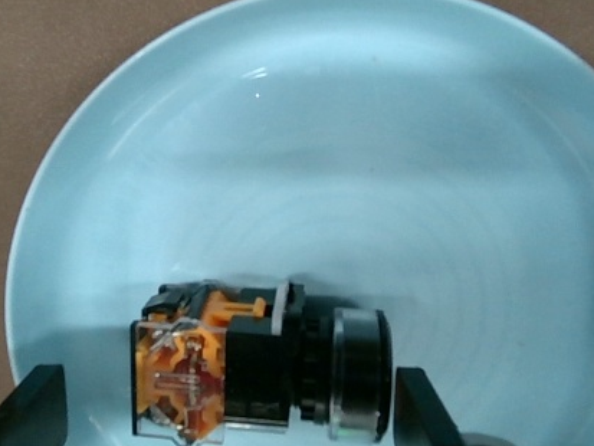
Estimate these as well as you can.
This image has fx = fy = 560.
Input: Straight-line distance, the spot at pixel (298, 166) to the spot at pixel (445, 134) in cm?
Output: approx. 4.1 cm
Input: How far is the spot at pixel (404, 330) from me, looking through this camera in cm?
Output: approx. 17.0 cm
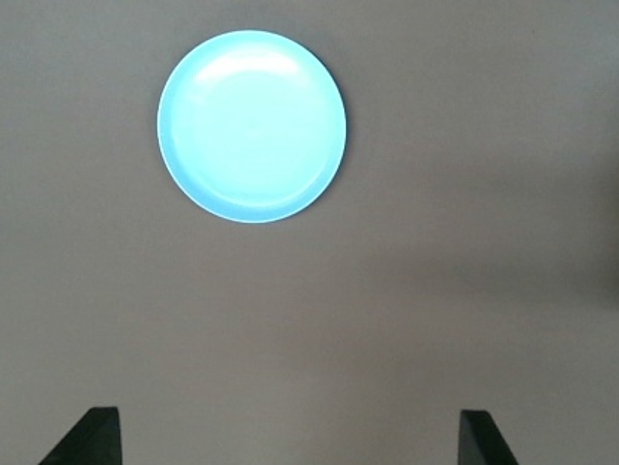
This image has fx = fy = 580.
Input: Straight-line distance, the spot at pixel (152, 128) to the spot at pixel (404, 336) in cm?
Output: approx. 34.2 cm
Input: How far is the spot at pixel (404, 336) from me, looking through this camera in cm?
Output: approx. 61.7 cm
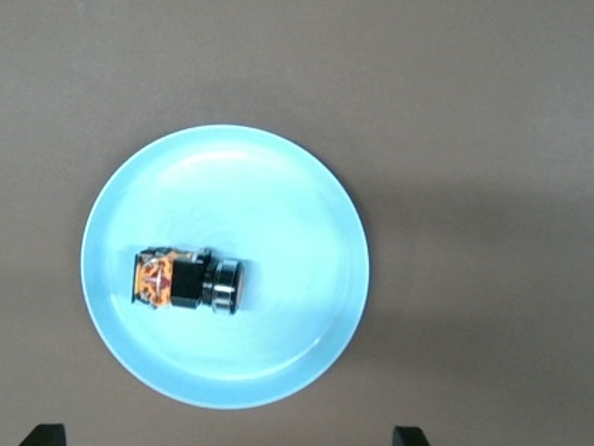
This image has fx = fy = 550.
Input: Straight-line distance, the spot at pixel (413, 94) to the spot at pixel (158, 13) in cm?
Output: approx. 16.9 cm
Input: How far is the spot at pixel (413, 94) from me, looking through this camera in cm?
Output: approx. 35.7 cm
